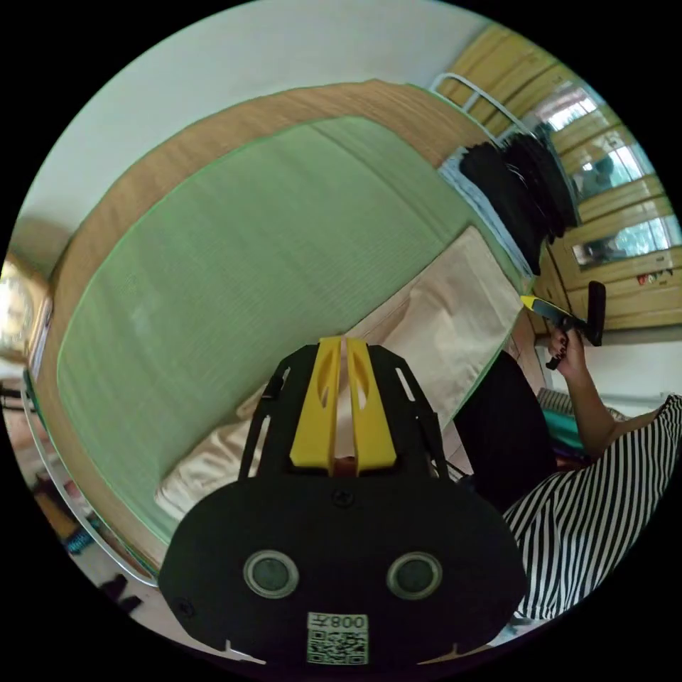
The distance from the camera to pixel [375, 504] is 4.6 centimeters.
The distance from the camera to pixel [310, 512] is 4.4 centimeters.
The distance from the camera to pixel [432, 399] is 33.7 centimeters.
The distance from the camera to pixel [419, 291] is 32.6 centimeters.
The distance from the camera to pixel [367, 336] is 31.4 centimeters.
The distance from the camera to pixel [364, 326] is 31.5 centimeters.
